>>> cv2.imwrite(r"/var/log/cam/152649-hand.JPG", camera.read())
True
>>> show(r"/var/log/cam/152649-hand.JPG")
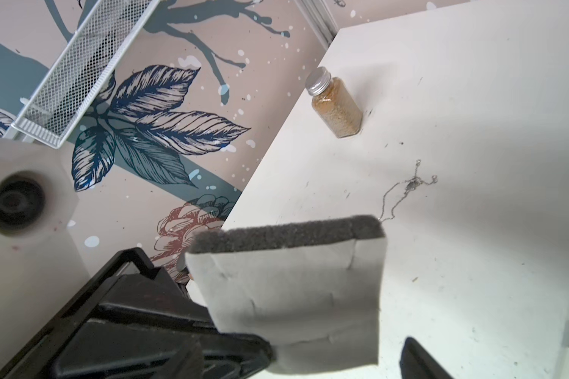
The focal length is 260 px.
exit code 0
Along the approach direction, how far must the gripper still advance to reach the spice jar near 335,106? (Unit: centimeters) About 37.1 cm, forward only.
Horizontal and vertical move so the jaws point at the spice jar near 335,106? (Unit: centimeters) 5.1 cm right and 3.7 cm up.
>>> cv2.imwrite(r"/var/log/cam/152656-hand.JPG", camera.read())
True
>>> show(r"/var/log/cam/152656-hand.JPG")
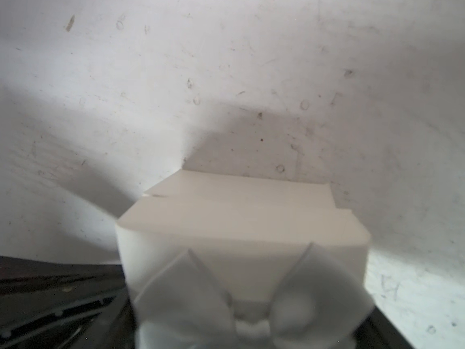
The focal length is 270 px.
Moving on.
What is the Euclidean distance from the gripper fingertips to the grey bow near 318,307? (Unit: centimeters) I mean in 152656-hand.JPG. 3.3 cm in a straight line.
